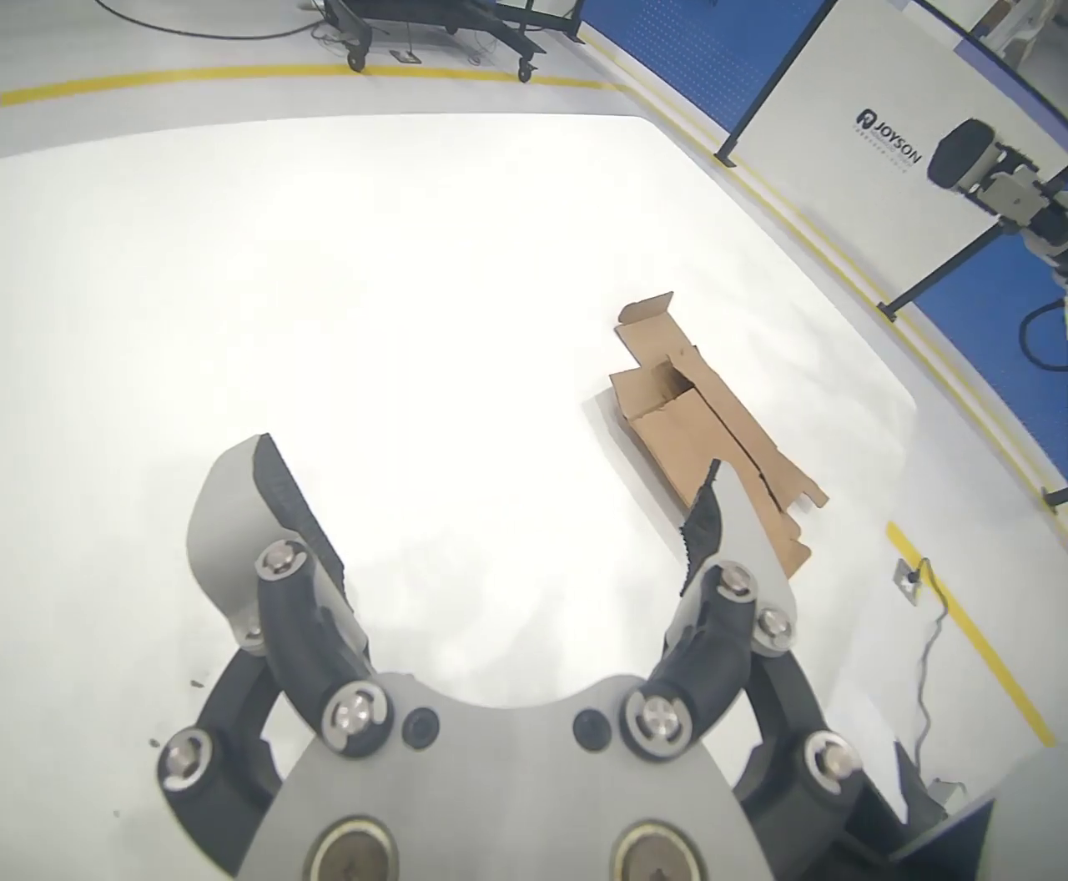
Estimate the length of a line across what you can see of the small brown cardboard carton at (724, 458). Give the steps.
True size ≈ 22.8 cm
Edge pixels: (618, 320), (803, 562)
Size in pixels = √((803 − 618)² + (562 − 320)²) = 305 px
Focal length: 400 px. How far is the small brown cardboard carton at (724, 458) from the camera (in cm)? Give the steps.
Distance from the camera = focal length × true size ÷ size in pixels = 400 × 22.8 ÷ 305 = 29.9 cm
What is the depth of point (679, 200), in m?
0.51
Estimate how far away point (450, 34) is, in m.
2.08
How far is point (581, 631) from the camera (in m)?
0.21
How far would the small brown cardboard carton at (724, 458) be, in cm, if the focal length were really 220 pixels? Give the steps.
Distance from the camera = focal length × true size ÷ size in pixels = 220 × 22.8 ÷ 305 = 16.4 cm
